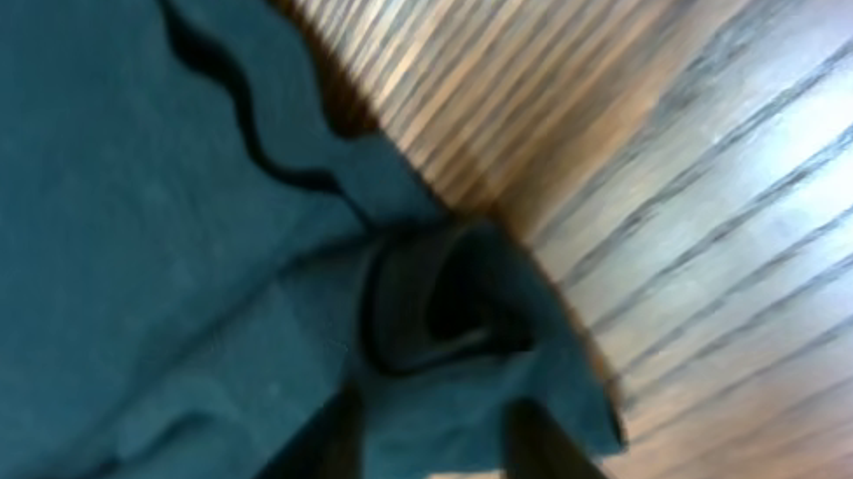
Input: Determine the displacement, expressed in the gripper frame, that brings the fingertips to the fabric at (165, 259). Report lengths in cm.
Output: 6.3 to the left; 0.6 up; 4.6 forward
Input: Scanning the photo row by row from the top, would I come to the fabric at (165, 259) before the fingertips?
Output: yes
